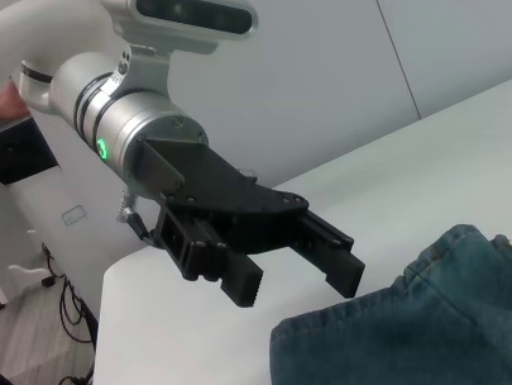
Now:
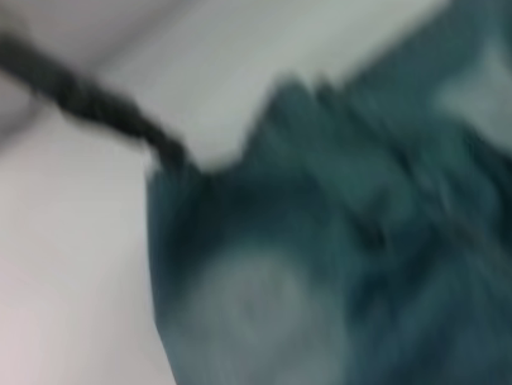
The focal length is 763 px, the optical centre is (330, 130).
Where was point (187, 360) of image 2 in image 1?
out of view
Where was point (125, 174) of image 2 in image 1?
[270, 287]
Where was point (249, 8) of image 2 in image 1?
[427, 161]
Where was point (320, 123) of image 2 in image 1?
[495, 277]
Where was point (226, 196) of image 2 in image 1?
[376, 330]
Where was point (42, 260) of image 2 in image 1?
[168, 350]
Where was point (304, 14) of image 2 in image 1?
[485, 176]
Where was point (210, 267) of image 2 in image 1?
out of view
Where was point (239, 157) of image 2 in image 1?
[397, 294]
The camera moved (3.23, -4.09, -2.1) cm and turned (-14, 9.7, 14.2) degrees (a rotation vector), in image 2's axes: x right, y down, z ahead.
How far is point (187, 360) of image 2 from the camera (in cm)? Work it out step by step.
Match in image 1: out of view, so can't triangulate
Depth ≈ 44.0 cm
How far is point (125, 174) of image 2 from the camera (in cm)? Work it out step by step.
Match in image 1: (270, 287)
Lens distortion: small
With the camera's turn undone = (270, 287) rotated by (14, -9.7, -14.2) degrees = (158, 127)
Parallax in y = 127 − 174 = -47 px
Pixels from centre = 127 − 130 = -3 px
Depth = (focal length × move down − pixels from centre × move ahead) ÷ parallax = (763 × (-4.09) − (-3) × (-2.1)) ÷ (-47) = (-3120.67 − 6.3) ÷ (-47) = -3126.97 ÷ (-47) = 66.5 cm
